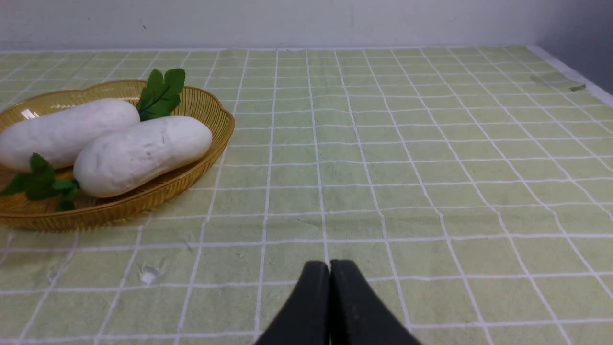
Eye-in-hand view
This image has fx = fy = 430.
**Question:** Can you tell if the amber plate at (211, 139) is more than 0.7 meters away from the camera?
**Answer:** Nope.

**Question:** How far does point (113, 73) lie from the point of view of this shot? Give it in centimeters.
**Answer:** 64.7 centimeters.

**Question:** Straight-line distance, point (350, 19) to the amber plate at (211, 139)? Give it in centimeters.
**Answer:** 41.2 centimeters.

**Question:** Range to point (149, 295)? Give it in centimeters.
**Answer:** 29.8 centimeters.

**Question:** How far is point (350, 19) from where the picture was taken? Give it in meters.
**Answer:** 0.726 meters.

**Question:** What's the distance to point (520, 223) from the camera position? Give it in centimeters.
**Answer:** 36.2 centimeters.

